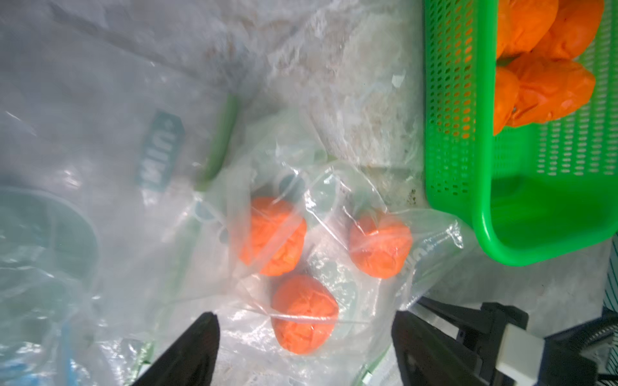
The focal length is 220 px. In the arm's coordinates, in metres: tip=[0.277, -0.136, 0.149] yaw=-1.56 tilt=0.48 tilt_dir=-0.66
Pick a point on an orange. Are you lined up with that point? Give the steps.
Orange: at (301, 298)
Where the gripper would land: (268, 243)
Gap right in the image: about 0.029 m
Gap up in the image: about -0.053 m
Image right, in the arm's axes = (cos(yaw), sin(yaw)) = (cos(-1.56), sin(-1.56)) = (0.011, -1.000)
Image up, in the arm's axes = (-sin(yaw), cos(yaw)) = (1.000, 0.011)
Move = gap right * image right + gap up * image up = 0.029 * (0.011, -1.000) + (-0.053) * (1.000, 0.011) = (-0.053, -0.030) m
Goal = tip + move = (0.277, -0.136) + (-0.053, -0.030) = (0.224, -0.166) m
Distance to move = sqrt((-0.053)^2 + (-0.030)^2) = 0.061 m
Lined up (within 0.02 m)? 0.061 >= 0.02, so no
